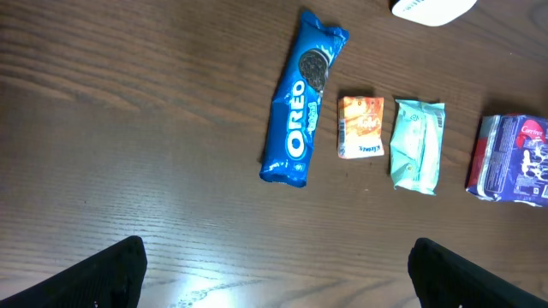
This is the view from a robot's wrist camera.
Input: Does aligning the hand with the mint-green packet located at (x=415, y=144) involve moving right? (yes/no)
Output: yes
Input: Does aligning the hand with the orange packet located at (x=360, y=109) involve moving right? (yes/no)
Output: yes
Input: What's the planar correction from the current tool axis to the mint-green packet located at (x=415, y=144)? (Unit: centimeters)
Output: right: 18.1 cm; down: 7.4 cm
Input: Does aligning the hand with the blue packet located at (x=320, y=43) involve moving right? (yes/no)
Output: yes
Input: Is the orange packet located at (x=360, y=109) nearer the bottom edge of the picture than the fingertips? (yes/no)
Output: no
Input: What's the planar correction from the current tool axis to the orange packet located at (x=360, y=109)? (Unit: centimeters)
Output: right: 10.1 cm; down: 2.5 cm
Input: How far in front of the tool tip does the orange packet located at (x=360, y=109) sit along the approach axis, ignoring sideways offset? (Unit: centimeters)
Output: ~25.0 cm
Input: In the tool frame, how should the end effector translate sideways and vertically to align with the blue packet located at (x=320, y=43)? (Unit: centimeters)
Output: right: 4.9 cm; up: 4.8 cm
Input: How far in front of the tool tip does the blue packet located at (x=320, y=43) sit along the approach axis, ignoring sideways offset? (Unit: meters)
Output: ~0.261 m
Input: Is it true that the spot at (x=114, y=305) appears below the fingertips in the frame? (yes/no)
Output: yes
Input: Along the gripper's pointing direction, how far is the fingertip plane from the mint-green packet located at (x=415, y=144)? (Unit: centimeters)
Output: ~25.9 cm
